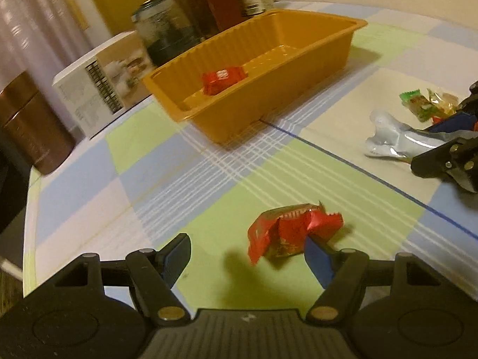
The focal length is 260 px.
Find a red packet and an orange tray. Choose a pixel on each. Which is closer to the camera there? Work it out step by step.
Red packet: pixel (279, 232), depth ≈ 15.7 cm
Orange tray: pixel (299, 39), depth ≈ 39.4 cm
Compare the depths: 15.7 < 39.4
Closer: red packet
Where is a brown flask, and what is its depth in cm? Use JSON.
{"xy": [41, 140], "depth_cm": 37.4}
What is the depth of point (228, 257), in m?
0.196
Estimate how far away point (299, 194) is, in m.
0.217
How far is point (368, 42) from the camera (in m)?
0.364
